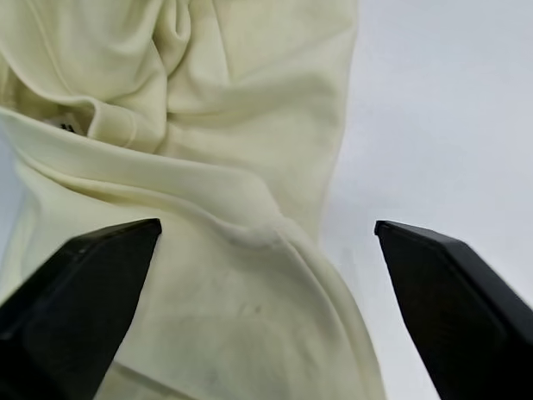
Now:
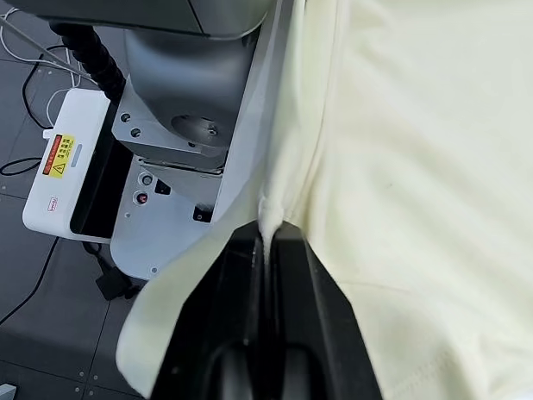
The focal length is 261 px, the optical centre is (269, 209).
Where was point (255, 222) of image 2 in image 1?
on the gripper
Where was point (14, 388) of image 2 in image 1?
out of view
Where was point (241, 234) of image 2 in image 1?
on the gripper
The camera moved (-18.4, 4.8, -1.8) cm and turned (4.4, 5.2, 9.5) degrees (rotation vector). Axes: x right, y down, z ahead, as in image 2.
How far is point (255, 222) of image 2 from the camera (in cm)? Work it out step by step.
Same point in image 1: it moves with the camera, so can't triangulate
Depth by eye: about 8.7 cm
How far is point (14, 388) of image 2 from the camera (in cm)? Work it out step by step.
Same point in image 1: out of view, so can't triangulate
Depth by eye: about 77.3 cm
